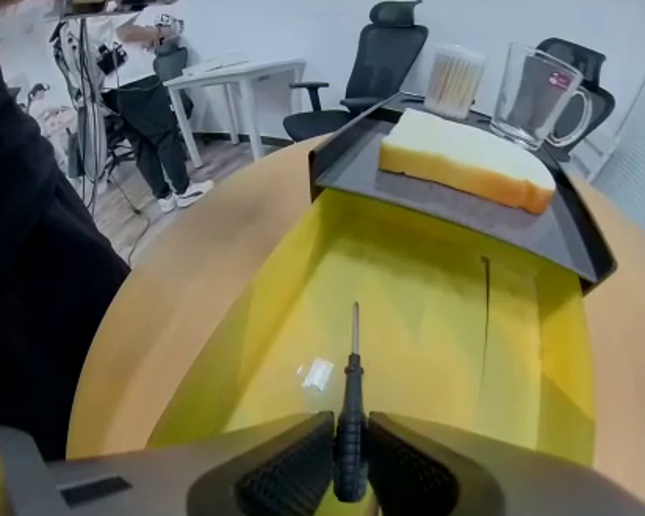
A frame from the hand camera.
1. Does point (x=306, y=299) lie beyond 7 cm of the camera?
yes
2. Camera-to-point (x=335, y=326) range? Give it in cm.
14.8 cm
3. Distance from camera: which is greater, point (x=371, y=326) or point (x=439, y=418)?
point (x=371, y=326)
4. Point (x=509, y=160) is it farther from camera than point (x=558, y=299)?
yes
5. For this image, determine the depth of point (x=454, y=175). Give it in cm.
14.2 cm
